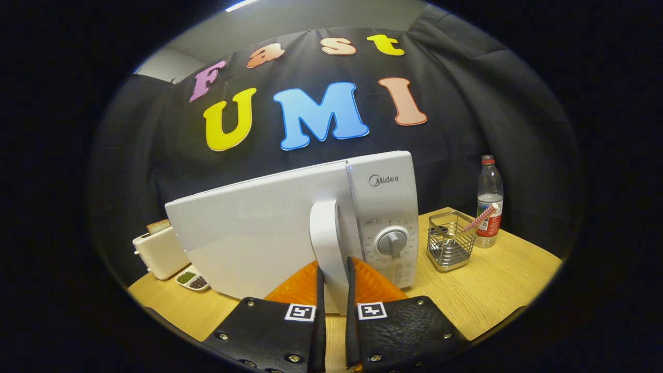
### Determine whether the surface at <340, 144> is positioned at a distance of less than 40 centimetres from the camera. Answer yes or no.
no

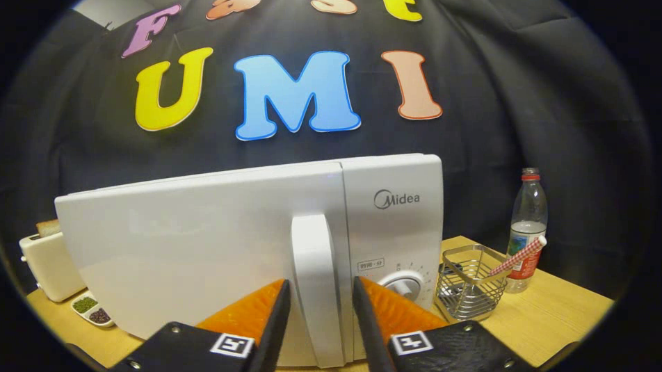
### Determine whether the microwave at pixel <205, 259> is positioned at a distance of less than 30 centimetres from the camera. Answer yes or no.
yes

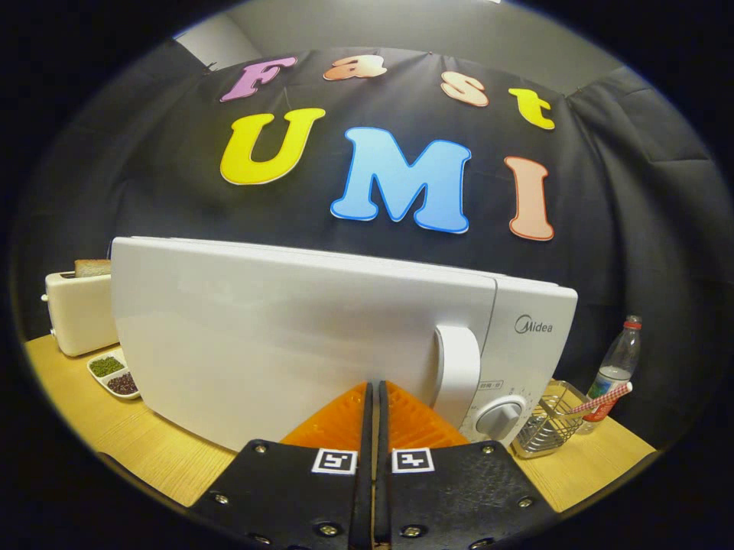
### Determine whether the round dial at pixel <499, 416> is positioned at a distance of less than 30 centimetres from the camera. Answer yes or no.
yes

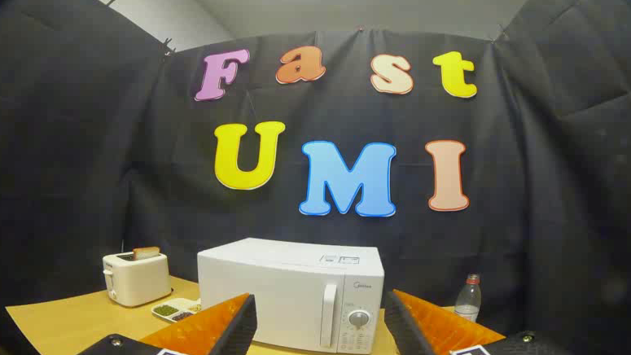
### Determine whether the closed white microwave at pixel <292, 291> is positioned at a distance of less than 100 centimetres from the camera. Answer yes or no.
yes

